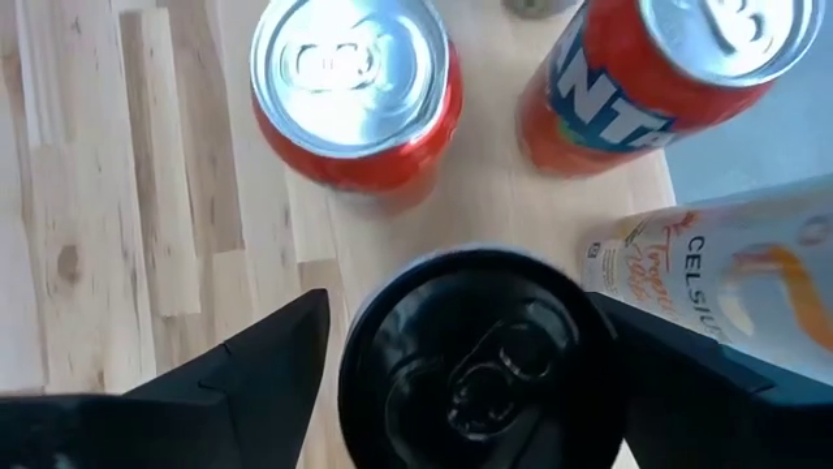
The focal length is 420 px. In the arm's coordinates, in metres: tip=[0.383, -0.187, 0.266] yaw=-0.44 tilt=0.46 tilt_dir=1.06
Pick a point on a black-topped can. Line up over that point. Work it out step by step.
Black-topped can: pixel (471, 361)
Spot straight below the gripper: (464, 306)
Gap right in the picture ≈ -0.003 m
Gap up in the picture ≈ -0.008 m
Picture right, in the arm's axes = (cos(yaw), sin(yaw)) = (cos(-0.44), sin(-0.44)) = (0.905, -0.426)
Picture up, in the arm's axes = (-sin(yaw), cos(yaw)) = (0.426, 0.905)
Move = gap right * picture right + gap up * picture up = -0.003 * (0.905, -0.426) + (-0.008) * (0.426, 0.905) = (-0.006, -0.006) m
New position = tip + move = (0.383, -0.187) + (-0.006, -0.006) = (0.377, -0.193) m
Distance to move = sqrt((-0.006)^2 + (-0.006)^2) = 0.008 m
Already lined up (within 0.02 m)? 0.008 < 0.02, so yes
